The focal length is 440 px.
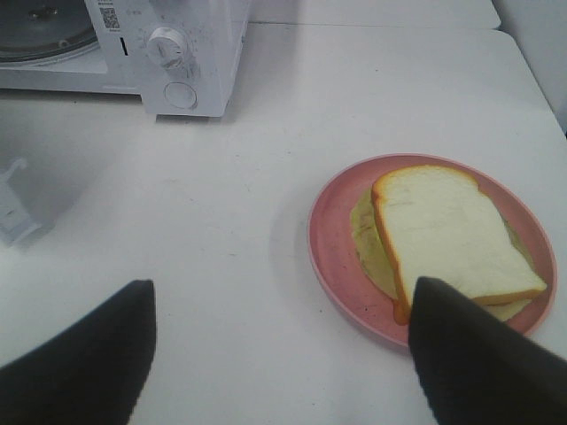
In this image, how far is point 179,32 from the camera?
0.436 metres

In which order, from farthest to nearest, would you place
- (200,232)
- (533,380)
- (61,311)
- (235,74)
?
(235,74), (200,232), (61,311), (533,380)

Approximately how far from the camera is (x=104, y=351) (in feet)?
0.288

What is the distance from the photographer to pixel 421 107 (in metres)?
0.556

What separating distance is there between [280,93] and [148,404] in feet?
1.270

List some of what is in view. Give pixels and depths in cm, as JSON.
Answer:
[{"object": "pink plate", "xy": [332, 240], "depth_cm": 41.7}, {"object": "sandwich", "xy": [443, 234], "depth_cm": 36.8}]

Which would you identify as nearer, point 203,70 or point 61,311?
point 61,311

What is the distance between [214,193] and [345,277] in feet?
0.536

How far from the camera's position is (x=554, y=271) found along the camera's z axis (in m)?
0.376

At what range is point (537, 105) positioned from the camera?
1.836 feet

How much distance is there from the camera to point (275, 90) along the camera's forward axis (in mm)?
577

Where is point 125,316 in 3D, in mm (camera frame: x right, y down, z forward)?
(-34, 26, 97)

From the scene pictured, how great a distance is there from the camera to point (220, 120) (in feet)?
1.767

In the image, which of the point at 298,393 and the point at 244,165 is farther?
the point at 244,165

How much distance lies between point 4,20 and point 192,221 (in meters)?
0.384

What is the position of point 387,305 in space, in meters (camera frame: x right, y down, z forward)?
(0.089, 0.094, 0.379)

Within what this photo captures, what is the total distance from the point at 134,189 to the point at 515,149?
1.397 ft

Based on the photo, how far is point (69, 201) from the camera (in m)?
0.457
